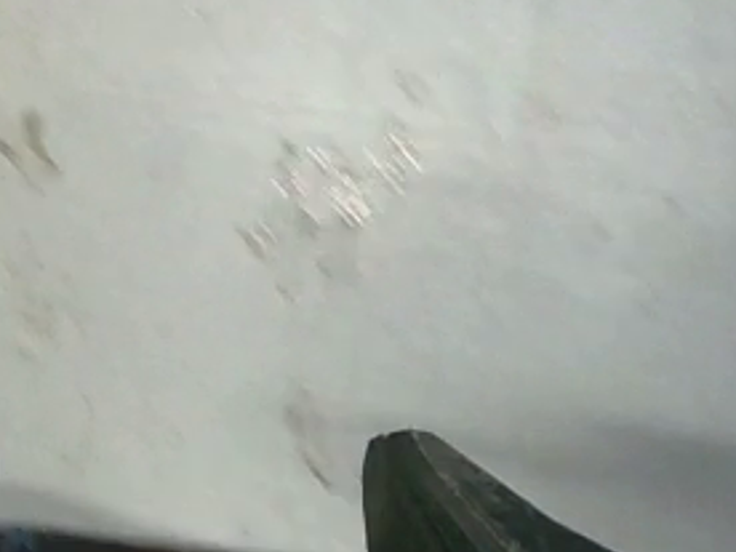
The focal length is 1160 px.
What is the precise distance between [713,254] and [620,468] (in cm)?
3.9

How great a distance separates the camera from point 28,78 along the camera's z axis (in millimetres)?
241

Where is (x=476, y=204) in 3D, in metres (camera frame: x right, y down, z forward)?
(0.018, -0.013, 0.212)

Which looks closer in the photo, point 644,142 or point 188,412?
point 644,142

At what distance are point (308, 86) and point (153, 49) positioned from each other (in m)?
0.035

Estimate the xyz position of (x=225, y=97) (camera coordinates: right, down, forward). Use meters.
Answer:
(-0.029, -0.035, 0.227)

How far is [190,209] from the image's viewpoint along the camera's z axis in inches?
9.05

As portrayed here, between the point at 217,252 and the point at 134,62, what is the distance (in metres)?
0.043

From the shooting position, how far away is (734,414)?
0.200 metres

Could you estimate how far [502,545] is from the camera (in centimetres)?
10.1

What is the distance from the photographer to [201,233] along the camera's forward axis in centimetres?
22.9

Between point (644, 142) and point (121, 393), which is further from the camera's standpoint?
point (121, 393)

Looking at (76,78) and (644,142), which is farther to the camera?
(76,78)

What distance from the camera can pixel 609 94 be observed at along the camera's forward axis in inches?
8.05

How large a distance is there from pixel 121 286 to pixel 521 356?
0.270 feet

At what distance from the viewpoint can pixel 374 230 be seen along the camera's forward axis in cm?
21.8

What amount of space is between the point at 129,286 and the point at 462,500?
0.136 metres

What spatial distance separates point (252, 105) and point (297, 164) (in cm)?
1.5

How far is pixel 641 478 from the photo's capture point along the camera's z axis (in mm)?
205

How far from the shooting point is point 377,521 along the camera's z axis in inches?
5.76

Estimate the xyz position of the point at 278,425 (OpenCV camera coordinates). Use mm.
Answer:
(-18, 29, 225)
